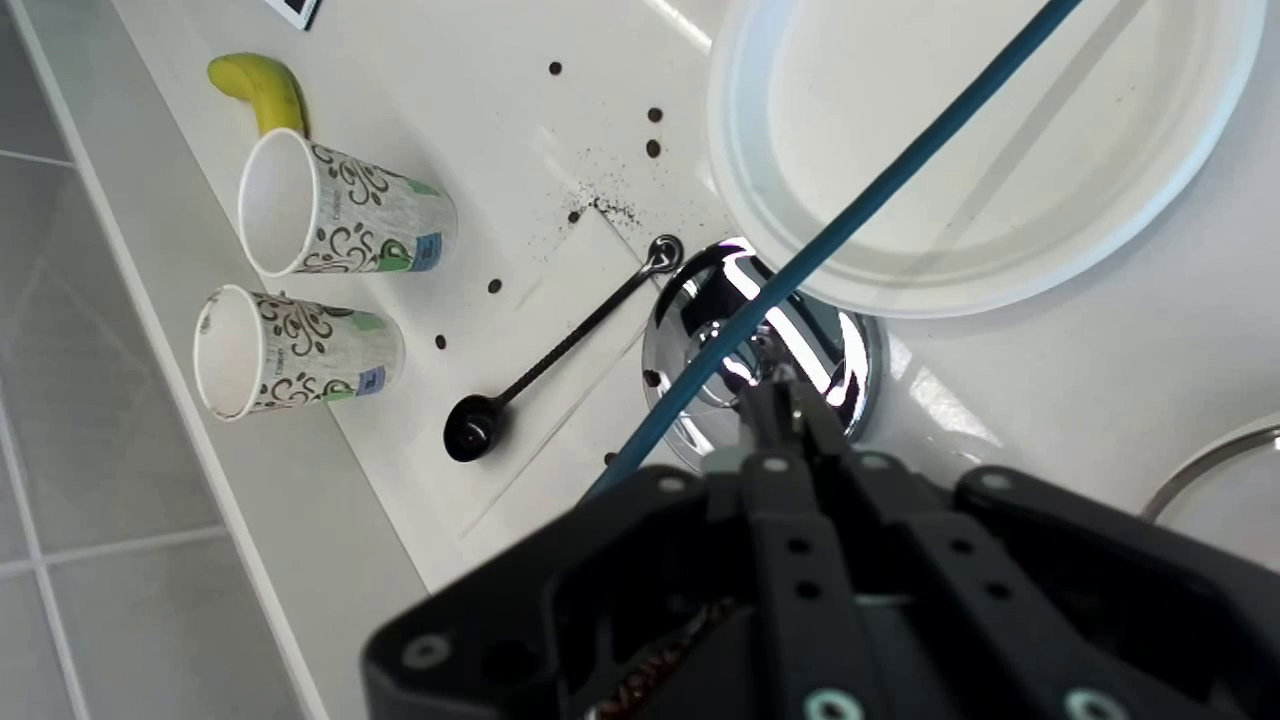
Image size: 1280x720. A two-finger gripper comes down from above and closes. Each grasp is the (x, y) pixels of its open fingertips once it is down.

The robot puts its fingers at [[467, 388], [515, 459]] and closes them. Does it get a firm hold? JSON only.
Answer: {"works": true}

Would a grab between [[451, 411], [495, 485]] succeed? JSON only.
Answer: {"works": false, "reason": "slips"}

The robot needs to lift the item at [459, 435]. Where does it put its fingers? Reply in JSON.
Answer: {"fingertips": [[534, 353], [558, 388]]}

